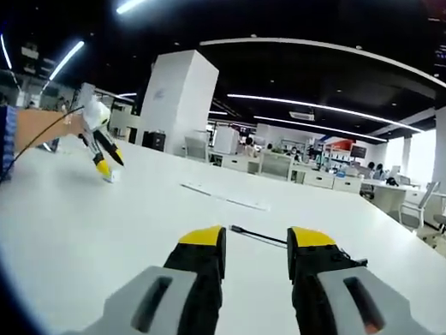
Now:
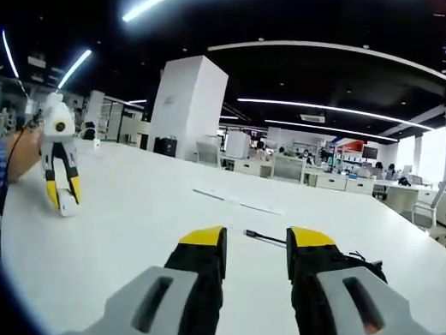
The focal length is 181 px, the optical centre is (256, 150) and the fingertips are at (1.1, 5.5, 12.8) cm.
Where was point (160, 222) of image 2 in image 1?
[149, 217]
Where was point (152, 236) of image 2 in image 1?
[141, 231]
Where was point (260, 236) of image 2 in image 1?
[246, 232]
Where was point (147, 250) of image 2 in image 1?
[139, 247]
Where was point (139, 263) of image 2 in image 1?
[131, 261]
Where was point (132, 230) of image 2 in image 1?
[122, 225]
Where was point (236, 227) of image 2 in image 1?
[227, 224]
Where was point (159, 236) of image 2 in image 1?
[149, 232]
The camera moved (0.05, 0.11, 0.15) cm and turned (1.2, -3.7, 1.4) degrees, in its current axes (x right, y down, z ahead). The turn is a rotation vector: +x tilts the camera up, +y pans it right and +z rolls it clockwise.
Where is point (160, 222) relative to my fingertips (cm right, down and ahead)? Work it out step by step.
In image 1: (149, 217)
Lens distortion: too large to triangulate
Depth by eye ≈ 28.7 cm
Right of the camera ≈ -18.0 cm
Down from the camera ≈ 13.4 cm
Offset = (right, down, depth) − fingertips = (-18.0, 13.4, 28.7) − (1.1, 5.5, 12.8) = (-19.1, 7.9, 15.9) cm
Is that point where the fingertips would close? no
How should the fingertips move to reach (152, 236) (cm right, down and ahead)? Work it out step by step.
In image 1: (141, 231)
Lens distortion: too large to triangulate
Depth by eye ≈ 23.1 cm
Right of the camera ≈ -16.5 cm
Down from the camera ≈ 13.6 cm
Offset = (right, down, depth) − fingertips = (-16.5, 13.6, 23.1) − (1.1, 5.5, 12.8) = (-17.6, 8.1, 10.3) cm
Is that point where the fingertips would close? no
